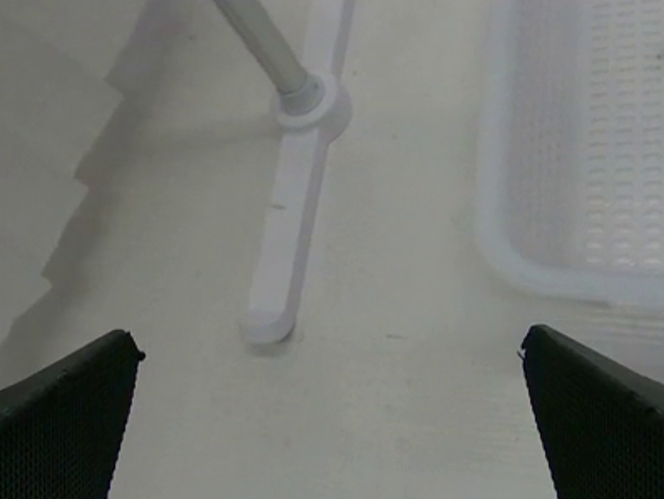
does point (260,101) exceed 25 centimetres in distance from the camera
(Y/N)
Y

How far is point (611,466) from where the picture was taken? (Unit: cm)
Roughly 10.3 centimetres from the viewpoint.

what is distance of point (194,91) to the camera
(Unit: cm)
Around 56.3 centimetres.

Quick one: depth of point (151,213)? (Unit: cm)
Roughly 52.3 centimetres from the viewpoint.

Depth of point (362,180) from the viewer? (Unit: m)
It's roughly 0.468 metres from the lens.

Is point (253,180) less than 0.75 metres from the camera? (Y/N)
Y

